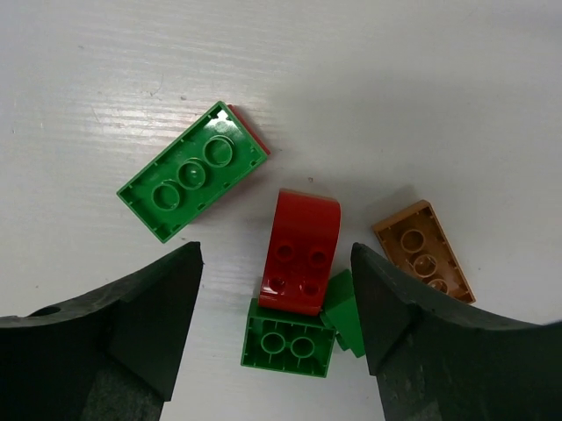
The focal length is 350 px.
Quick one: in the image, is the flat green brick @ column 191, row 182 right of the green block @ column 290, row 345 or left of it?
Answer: left
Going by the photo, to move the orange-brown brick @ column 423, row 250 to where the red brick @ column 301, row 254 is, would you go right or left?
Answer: left
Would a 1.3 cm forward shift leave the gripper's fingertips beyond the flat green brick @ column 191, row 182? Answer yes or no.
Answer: No
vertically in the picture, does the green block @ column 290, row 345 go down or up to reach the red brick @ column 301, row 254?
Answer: up
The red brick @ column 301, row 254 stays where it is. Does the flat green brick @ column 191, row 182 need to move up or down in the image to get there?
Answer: down
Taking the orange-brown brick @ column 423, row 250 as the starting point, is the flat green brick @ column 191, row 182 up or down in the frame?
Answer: up
